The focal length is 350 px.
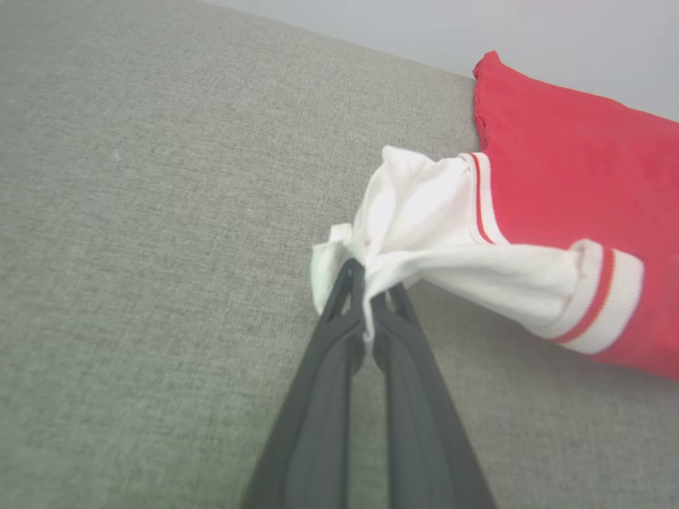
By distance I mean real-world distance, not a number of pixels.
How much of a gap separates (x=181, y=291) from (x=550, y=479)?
0.502ft

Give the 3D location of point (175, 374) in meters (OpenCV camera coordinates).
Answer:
(-0.054, 0.039, 0.120)

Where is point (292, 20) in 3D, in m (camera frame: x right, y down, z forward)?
(-0.066, -0.321, 0.467)

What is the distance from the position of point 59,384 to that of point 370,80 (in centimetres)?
26.0

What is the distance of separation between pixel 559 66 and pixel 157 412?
1.976 ft

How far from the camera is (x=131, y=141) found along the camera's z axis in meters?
0.178

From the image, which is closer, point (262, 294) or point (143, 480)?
point (143, 480)

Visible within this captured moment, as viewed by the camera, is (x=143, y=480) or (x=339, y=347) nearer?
(x=339, y=347)

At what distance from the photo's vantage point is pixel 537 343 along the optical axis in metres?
0.145

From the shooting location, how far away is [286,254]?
15.2 centimetres

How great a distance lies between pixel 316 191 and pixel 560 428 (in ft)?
0.490

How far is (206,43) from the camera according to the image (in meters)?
0.257

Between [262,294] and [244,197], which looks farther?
[244,197]

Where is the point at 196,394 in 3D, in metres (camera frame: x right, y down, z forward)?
(-0.046, 0.045, 0.118)

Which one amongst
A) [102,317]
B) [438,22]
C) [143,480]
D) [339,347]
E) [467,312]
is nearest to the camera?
[339,347]

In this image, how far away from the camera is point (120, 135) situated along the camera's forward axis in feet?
0.591

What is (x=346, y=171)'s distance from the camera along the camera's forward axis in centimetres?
18.9

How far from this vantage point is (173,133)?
0.187 m

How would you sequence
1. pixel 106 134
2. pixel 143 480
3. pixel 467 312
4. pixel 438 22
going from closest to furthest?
pixel 143 480 → pixel 467 312 → pixel 106 134 → pixel 438 22

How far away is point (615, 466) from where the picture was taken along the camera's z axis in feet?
0.400

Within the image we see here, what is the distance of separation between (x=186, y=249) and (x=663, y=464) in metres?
0.215

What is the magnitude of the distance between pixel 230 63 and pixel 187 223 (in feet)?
0.491

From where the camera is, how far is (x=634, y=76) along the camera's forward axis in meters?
0.446
